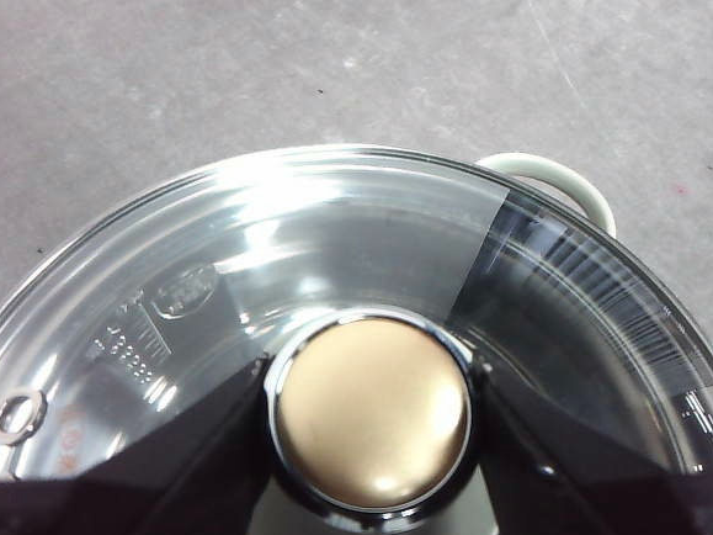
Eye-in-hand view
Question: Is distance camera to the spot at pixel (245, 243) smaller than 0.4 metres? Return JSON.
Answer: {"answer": true}

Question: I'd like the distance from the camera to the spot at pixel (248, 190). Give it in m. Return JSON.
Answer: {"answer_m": 0.212}

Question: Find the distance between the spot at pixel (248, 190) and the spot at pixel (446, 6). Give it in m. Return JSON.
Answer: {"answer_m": 0.369}

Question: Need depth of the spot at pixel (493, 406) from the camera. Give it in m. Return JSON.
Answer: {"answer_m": 0.104}

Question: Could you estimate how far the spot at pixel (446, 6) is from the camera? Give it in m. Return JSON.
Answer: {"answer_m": 0.495}

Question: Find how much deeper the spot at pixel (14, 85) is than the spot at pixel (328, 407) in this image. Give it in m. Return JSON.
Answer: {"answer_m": 0.331}

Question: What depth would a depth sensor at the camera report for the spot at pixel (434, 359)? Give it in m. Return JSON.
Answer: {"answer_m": 0.107}

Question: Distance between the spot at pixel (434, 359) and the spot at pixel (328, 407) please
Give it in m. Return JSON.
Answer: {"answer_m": 0.022}

